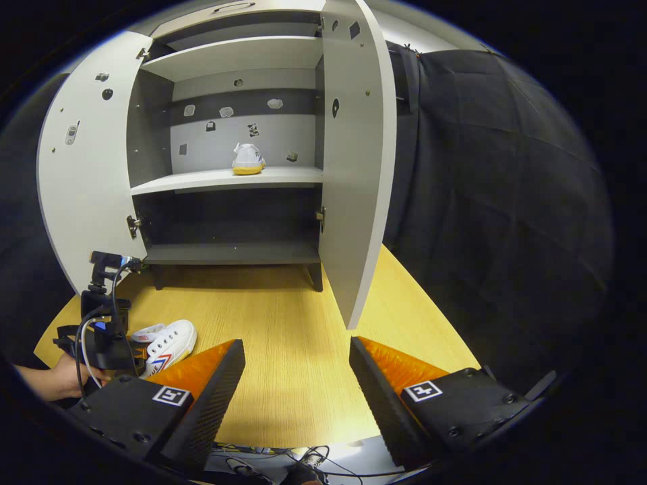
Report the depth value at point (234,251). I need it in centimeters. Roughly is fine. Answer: 49 centimeters
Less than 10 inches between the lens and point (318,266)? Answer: no
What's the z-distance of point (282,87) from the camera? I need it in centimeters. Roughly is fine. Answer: 52 centimeters
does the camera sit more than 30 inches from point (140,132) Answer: no
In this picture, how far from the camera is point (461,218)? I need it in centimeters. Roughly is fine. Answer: 80 centimeters
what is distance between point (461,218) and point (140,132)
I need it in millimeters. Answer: 1190 millimeters
